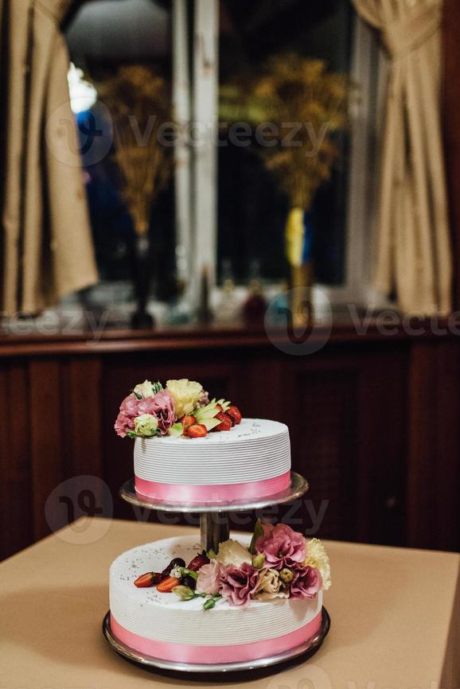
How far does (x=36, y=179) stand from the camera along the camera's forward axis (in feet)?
7.15

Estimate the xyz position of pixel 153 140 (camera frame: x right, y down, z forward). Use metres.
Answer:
(-0.25, -0.67, 2.44)

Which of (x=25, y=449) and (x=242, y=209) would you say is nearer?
(x=25, y=449)

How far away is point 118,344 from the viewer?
217 centimetres

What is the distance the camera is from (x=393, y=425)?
101 inches

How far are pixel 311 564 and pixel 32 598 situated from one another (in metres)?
0.49

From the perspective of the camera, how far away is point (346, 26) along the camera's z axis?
282cm

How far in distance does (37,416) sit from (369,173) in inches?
62.4

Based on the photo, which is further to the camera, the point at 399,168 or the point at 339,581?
the point at 399,168

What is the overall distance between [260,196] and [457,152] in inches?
28.2

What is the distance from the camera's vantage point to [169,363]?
2.28 m

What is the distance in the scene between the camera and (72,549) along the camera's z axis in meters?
1.46

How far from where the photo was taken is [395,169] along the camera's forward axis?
2.60m

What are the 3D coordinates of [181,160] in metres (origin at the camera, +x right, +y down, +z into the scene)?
(-0.17, -0.65, 2.61)

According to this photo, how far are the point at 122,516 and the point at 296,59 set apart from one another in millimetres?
1725

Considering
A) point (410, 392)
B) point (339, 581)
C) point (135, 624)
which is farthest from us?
point (410, 392)

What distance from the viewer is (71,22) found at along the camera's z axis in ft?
8.21

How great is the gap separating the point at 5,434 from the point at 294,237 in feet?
3.84

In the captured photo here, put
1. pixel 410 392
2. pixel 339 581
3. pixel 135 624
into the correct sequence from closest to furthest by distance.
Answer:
pixel 135 624
pixel 339 581
pixel 410 392

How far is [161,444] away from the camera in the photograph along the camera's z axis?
1.04 meters

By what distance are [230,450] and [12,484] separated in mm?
1265

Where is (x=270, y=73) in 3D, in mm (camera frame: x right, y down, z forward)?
(146, -985, 2700)

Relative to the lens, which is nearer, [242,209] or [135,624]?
[135,624]
